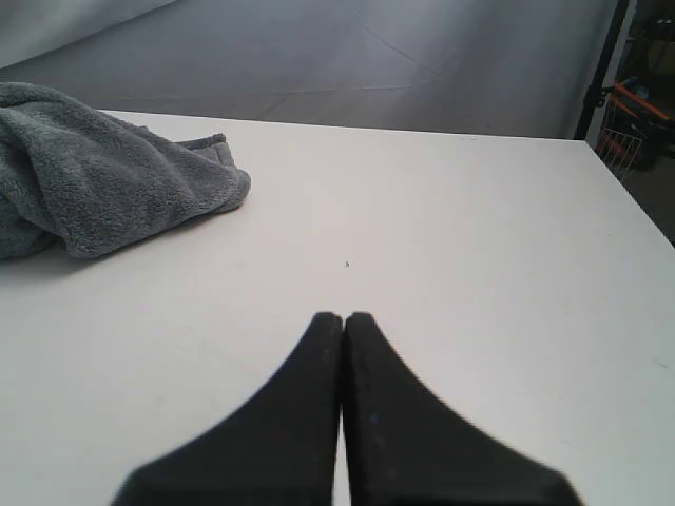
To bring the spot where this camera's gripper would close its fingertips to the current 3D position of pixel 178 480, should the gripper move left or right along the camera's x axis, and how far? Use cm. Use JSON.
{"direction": "left", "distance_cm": 1.7}

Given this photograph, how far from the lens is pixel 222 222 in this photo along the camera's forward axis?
47.3 centimetres

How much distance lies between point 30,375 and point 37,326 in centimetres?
4.4

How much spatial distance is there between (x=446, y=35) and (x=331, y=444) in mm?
1081

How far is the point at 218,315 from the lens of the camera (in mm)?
374

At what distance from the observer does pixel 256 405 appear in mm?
77

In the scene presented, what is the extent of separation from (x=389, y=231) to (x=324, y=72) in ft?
2.28

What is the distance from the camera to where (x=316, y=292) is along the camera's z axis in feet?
1.32

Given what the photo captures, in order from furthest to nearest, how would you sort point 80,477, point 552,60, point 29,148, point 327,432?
point 552,60 > point 29,148 > point 80,477 > point 327,432

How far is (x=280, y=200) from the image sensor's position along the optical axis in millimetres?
512

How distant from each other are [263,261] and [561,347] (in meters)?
0.23

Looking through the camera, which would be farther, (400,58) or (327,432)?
(400,58)

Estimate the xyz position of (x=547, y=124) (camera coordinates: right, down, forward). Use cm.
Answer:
(45.6, -23.0, 112.9)

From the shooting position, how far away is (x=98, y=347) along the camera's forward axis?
0.34 meters

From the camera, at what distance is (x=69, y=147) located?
0.39 m

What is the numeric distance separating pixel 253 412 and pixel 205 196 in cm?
40.5

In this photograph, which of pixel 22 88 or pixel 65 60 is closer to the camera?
pixel 22 88

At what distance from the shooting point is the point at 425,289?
16.32 inches

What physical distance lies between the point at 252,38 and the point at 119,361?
2.793 feet

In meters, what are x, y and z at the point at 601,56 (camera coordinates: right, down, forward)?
(0.522, -0.345, 1.033)

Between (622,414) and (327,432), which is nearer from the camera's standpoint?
(327,432)

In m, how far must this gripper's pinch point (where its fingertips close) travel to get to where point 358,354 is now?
0.03

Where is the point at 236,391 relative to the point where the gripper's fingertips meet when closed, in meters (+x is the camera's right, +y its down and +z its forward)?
(-0.063, 0.065, 0.201)

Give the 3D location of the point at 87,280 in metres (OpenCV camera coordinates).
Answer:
(-0.188, 0.037, 0.396)

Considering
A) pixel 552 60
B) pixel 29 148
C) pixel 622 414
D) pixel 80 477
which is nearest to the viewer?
pixel 80 477

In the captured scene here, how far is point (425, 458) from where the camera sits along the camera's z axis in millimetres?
60

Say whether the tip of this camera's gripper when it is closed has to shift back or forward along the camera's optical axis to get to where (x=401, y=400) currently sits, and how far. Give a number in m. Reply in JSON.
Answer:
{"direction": "back", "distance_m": 0.042}
